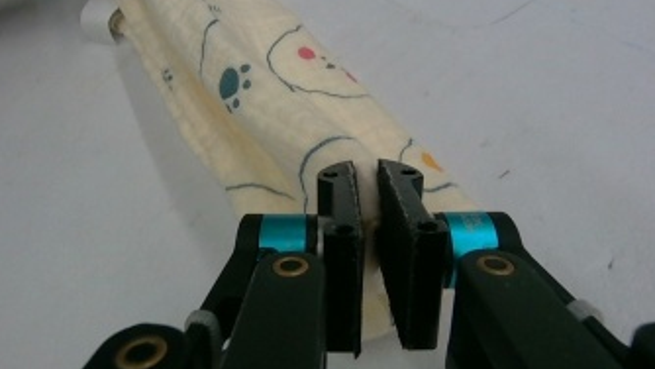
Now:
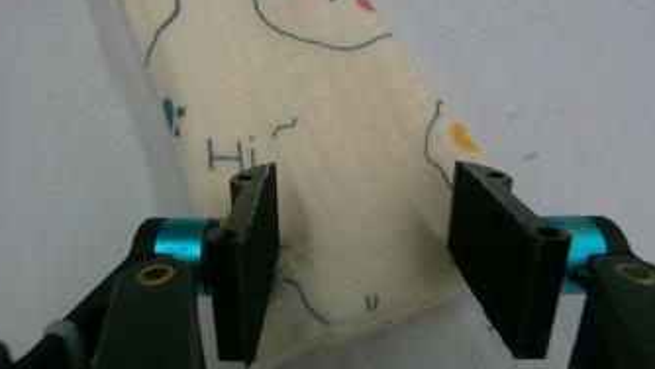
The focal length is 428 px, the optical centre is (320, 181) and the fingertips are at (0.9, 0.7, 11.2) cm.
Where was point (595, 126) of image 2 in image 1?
[557, 136]
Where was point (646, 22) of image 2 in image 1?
[589, 36]
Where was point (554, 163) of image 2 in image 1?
[524, 176]
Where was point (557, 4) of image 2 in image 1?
[509, 41]
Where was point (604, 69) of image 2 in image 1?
[558, 85]
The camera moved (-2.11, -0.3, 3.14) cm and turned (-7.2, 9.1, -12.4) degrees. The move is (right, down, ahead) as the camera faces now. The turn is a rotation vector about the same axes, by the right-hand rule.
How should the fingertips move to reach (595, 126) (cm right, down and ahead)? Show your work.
Same point in image 1: (557, 136)
Lens distortion: small
Without the rotation = (557, 136) rotated by (7.2, -9.1, 12.4) degrees = (487, 129)
Parallax in x = 487 - 595 = -108 px
Pixels from centre = 487 - 320 = 167 px
Depth = (focal length × move right - pixels from centre × move ahead) / parallax = (428 × (-2.11) - 167 × 3.14) / (-108) = (-903.08 - 524.38) / (-108) = -1427.46 / (-108) = 13.2 cm
Right of the camera = (x - centre x) × depth / focal length = (595 - 320) × 13.2 / 428 = 8.5 cm
Down from the camera = (y - centre y) × depth / focal length = (126 - 181) × 13.2 / 428 = -1.7 cm
From the fingertips = (right, down, depth) - fingertips = (8.5, -1.7, 13.2) - (0.9, 0.7, 11.2) = (7.6, -2.4, 2.0) cm
Between the fingers? no
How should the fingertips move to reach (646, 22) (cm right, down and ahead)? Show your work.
Same point in image 1: (589, 36)
Lens distortion: small
Without the rotation = (589, 36) rotated by (7.2, -9.1, 12.4) degrees = (539, 42)
Parallax in x = 539 - 646 = -107 px
Pixels from centre = 539 - 320 = 219 px
Depth = (focal length × move right - pixels from centre × move ahead) / parallax = (428 × (-2.11) - 219 × 3.14) / (-107) = (-903.08 - 687.66) / (-107) = -1590.74 / (-107) = 14.9 cm
Right of the camera ≈ 11.5 cm
Down from the camera ≈ -5.6 cm
From the fingertips = (right, down, depth) - fingertips = (11.5, -5.6, 14.9) - (0.9, 0.7, 11.2) = (10.6, -6.3, 3.7) cm
Between the fingers? no
